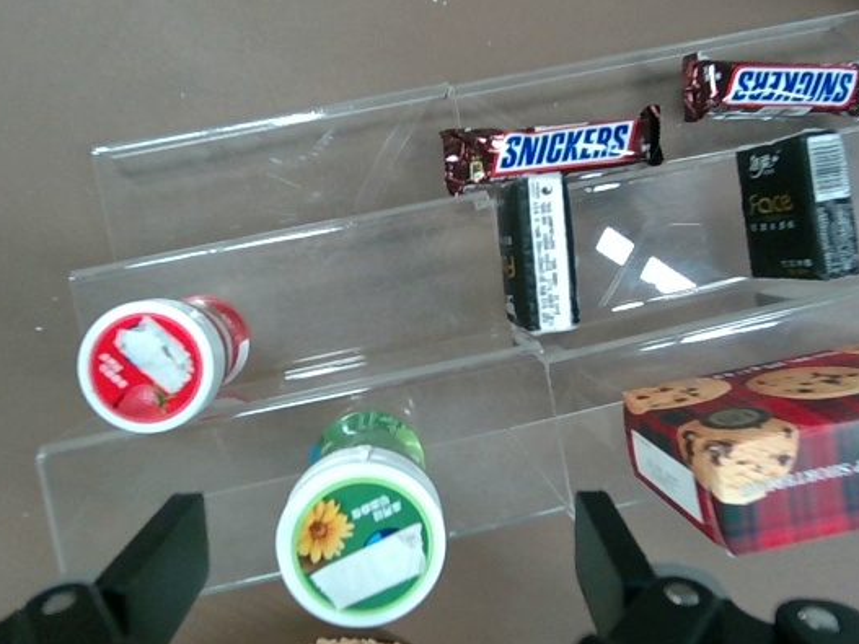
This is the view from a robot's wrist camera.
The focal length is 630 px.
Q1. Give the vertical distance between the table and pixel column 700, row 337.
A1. It's 0.147 m up.

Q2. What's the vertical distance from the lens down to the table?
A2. The camera is at 0.434 m.

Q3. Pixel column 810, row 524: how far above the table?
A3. Its height is 0.233 m.

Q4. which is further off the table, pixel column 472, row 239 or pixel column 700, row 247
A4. It's pixel column 700, row 247.

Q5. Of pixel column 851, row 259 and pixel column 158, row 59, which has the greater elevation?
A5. Pixel column 851, row 259 is higher.

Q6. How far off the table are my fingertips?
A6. The tips are 0.280 m up.

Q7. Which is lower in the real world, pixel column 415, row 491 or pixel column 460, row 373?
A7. Pixel column 460, row 373 is lower.

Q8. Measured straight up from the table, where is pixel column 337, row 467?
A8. It's 0.233 m up.

